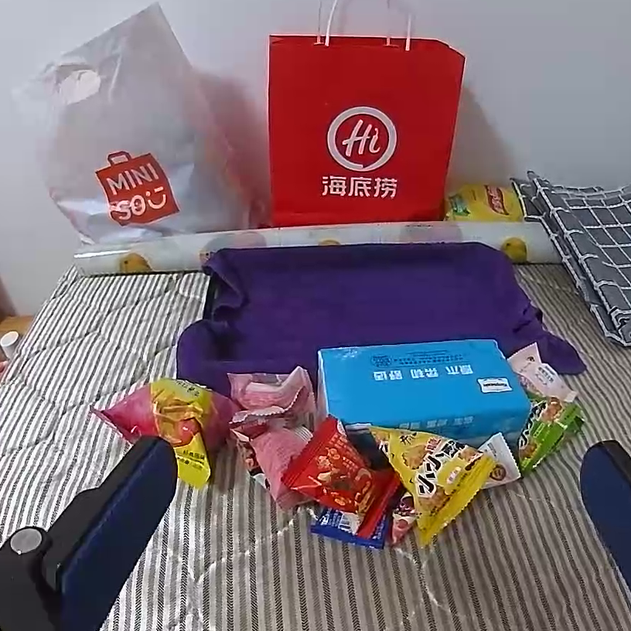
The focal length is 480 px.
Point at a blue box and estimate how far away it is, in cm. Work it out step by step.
Position in the image: (462, 391)
Edges: (318, 392), (523, 392)
Size in pixels = 523 - 318 = 205 px
Physical size ≈ 15.9 cm
Depth = focal length × physical size / size in pixels = 480 × 15.9 / 205 = 37.2 cm
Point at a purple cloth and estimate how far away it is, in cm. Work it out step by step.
Position in the image: (281, 304)
Edges: (194, 322), (531, 304)
Size in pixels = √((531 - 194)² + (322 - 304)²) = 337 px
Physical size ≈ 34.3 cm
Depth = focal length × physical size / size in pixels = 480 × 34.3 / 337 = 48.9 cm
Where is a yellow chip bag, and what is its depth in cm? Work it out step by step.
Position in the image: (440, 472)
Edges: (404, 483), (480, 450)
Size in pixels = √((480 - 404)² + (483 - 450)²) = 83 px
Physical size ≈ 5.1 cm
Depth = focal length × physical size / size in pixels = 480 × 5.1 / 83 = 29.5 cm
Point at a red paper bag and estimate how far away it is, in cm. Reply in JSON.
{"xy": [359, 112], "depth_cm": 54.0}
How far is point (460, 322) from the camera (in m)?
0.516
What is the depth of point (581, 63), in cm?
63.9
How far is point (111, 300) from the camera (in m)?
0.508
